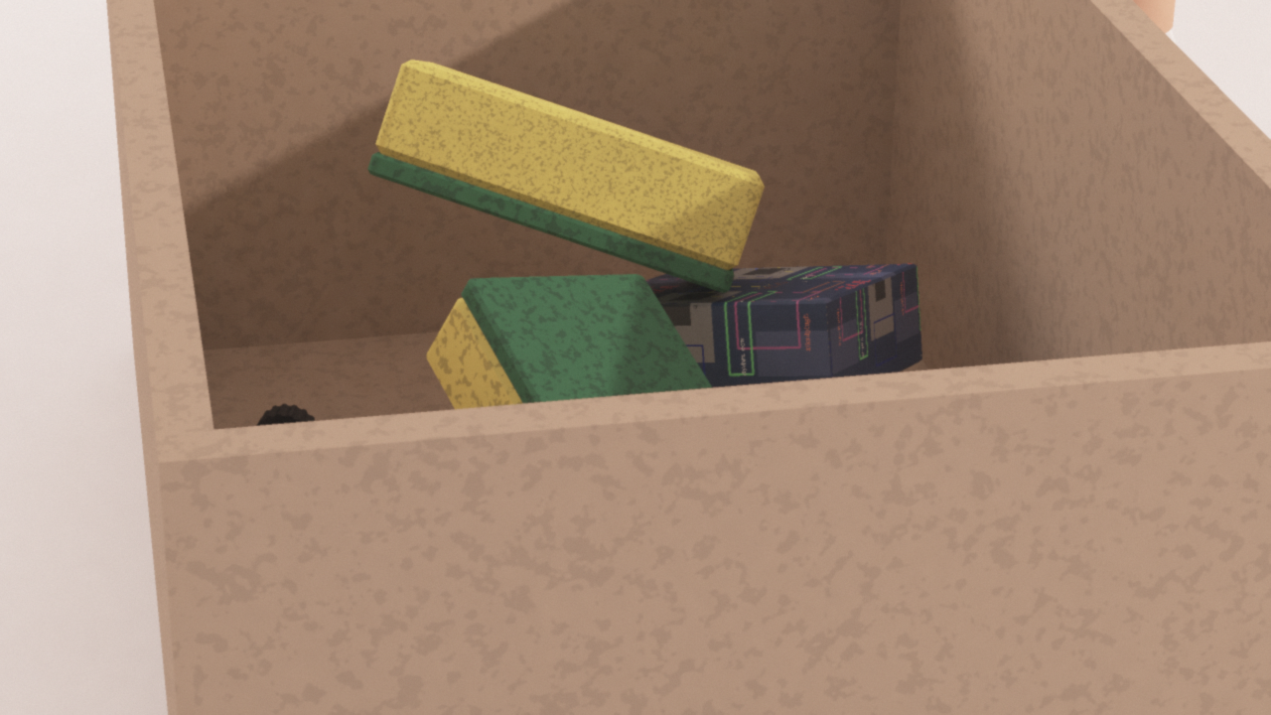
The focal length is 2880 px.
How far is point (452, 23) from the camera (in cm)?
89.3
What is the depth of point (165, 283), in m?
0.592
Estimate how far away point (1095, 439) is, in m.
0.564
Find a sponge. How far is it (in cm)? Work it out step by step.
Position in the image: (567, 174)
Edge pixels: (385, 113), (747, 234)
Apparent size = sqrt((747 - 385)^2 + (234 - 113)^2) = 382 px
Physical size: about 10.0 cm
Distance = focal length * physical size / apparent size = 2880 * 10.0 / 382 = 75.4 cm
